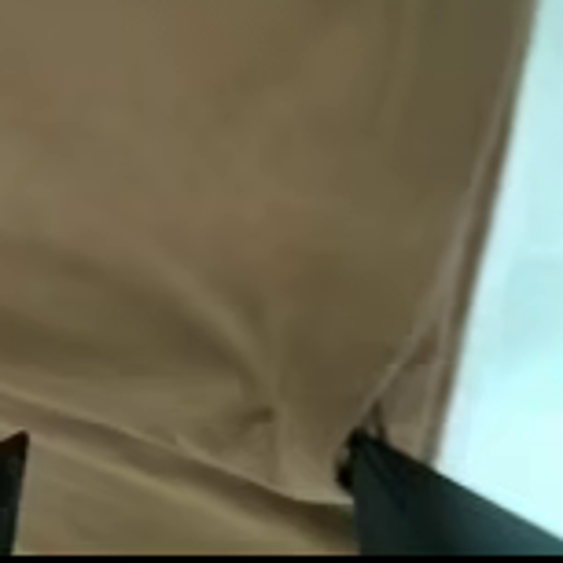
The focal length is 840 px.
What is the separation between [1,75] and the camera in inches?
8.13

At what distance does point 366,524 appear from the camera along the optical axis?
188 millimetres

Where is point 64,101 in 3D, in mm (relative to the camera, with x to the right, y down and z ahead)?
(-54, -45, 206)

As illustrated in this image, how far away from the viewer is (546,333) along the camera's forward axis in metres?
0.207

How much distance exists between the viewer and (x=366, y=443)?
0.191m

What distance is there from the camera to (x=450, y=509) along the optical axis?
0.504ft

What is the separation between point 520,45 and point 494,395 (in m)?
0.091

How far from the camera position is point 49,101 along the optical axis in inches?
8.15

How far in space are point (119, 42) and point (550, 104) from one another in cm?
9.4

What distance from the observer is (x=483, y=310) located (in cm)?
20.8

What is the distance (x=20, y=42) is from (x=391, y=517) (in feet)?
0.454

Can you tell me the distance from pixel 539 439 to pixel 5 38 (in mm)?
168

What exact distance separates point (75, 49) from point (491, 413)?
13.9cm

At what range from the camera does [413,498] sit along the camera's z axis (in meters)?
0.162

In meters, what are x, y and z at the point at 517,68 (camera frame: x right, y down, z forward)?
(0.046, -0.042, 0.173)

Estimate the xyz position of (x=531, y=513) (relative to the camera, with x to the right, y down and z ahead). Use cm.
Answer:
(6.8, 6.4, 24.2)

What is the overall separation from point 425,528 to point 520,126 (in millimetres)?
83

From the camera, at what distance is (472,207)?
0.193 m
